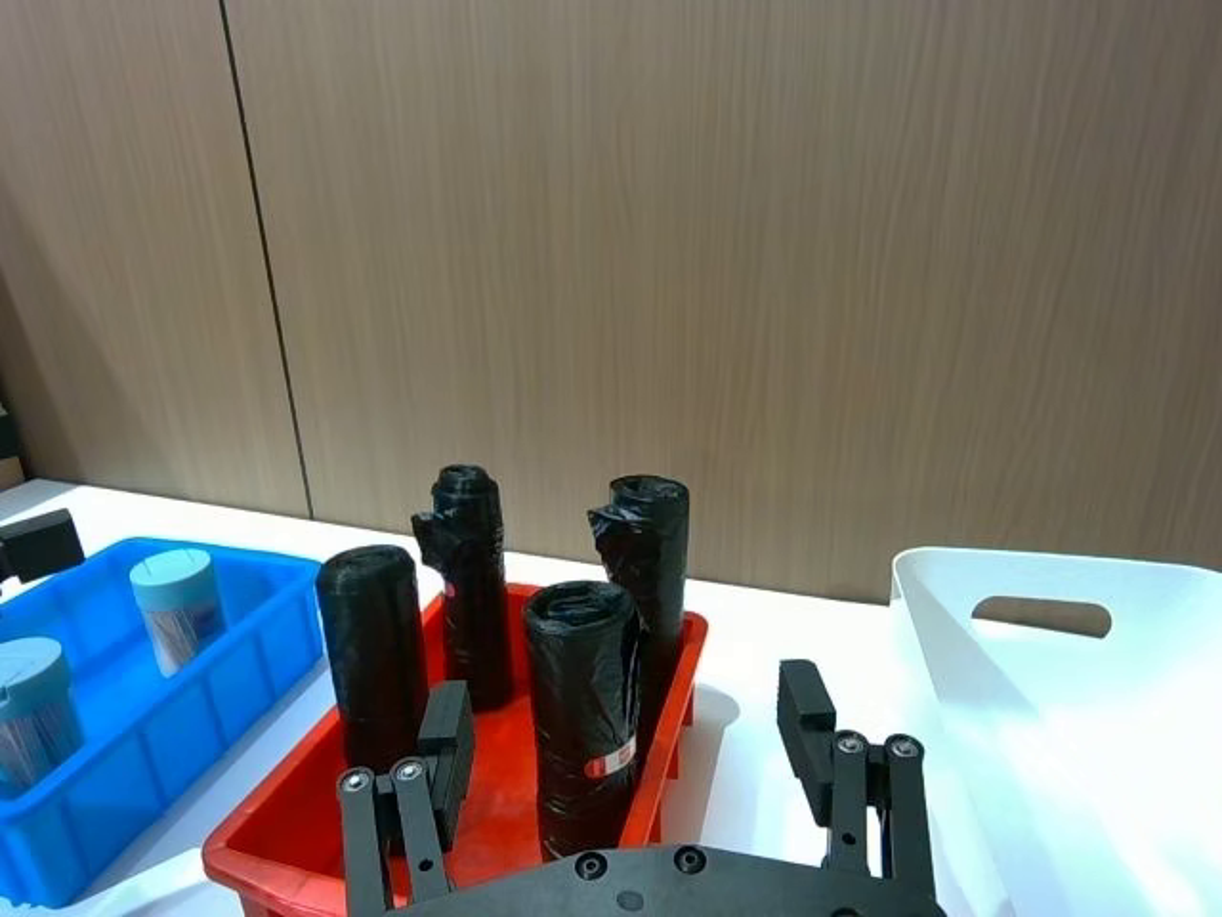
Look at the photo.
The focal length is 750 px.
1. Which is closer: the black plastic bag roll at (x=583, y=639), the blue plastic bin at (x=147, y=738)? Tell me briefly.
It looks like the black plastic bag roll is nearer.
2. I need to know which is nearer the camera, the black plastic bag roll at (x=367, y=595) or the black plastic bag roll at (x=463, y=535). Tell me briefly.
Looks like the black plastic bag roll at (x=367, y=595).
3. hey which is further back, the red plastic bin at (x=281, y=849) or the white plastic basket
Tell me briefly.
The white plastic basket, I'd say.
